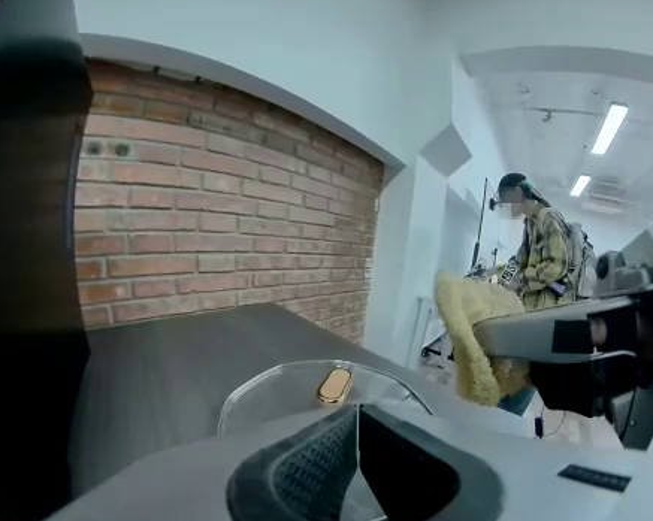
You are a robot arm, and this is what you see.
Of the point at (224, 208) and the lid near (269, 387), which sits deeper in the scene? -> the point at (224, 208)
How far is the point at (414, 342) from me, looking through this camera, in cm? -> 122.8 cm
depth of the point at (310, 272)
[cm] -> 92.7 cm
